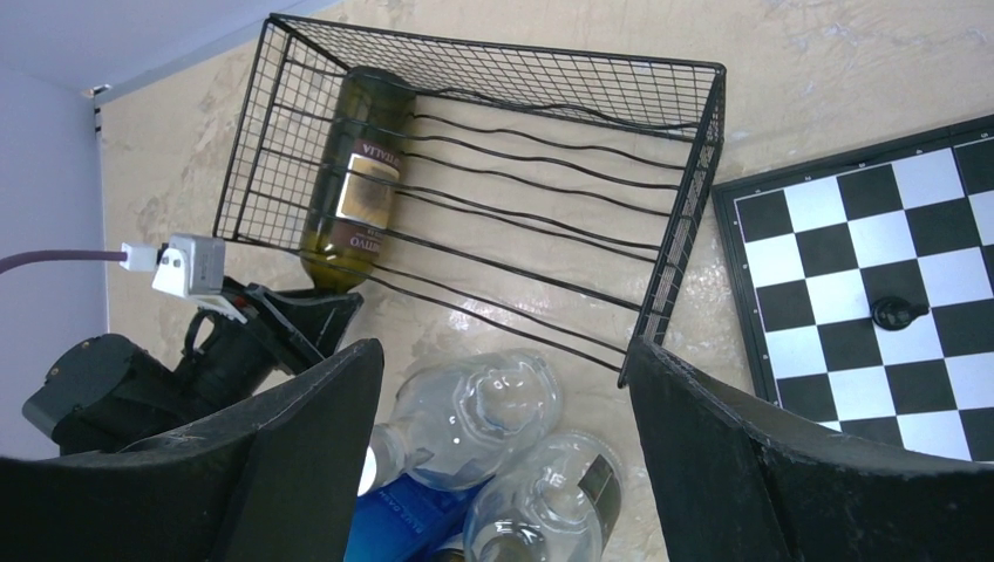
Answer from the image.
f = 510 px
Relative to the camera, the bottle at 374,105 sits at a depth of 47.5 cm.
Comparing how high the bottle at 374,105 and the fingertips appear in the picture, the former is higher.
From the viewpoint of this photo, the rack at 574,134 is 47.4 cm away.
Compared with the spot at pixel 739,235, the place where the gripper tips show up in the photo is lower.
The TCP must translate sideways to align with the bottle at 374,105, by 12.1 cm to the left.
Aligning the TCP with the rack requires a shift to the right.
